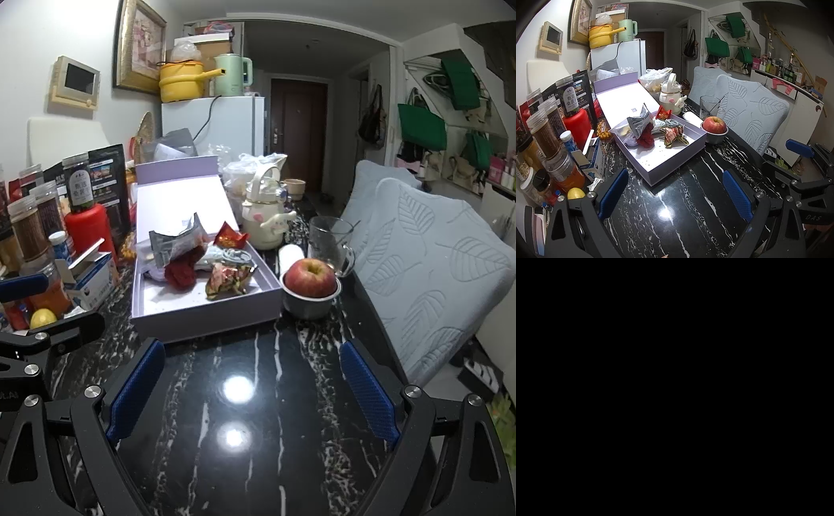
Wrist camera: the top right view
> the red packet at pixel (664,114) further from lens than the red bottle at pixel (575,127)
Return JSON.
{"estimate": true}
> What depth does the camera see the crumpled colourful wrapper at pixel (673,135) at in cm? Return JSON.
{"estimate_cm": 37.4}
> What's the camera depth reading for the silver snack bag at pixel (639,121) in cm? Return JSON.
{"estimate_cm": 33.5}
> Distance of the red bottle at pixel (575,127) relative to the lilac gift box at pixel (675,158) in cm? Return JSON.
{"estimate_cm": 29.6}
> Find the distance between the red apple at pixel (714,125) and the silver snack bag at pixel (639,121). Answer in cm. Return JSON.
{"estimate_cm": 22.6}
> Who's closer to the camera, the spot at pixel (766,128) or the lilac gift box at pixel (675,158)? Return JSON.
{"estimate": "lilac gift box at pixel (675,158)"}
